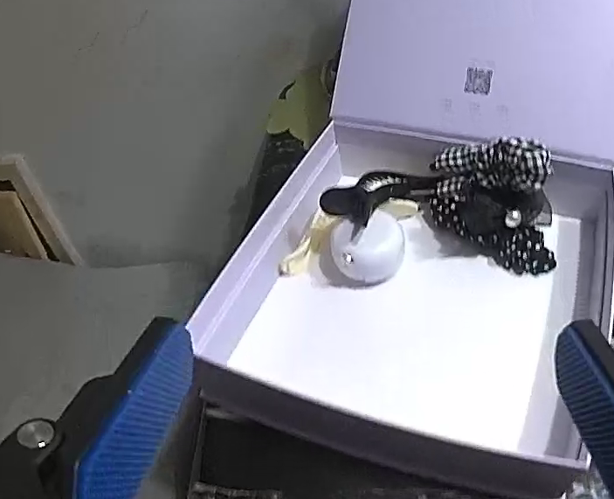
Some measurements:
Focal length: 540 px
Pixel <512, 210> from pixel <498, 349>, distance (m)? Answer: Approximately 0.093 meters
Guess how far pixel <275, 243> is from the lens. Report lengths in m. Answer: Approximately 0.375 meters
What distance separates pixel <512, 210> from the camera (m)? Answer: Approximately 0.335 meters
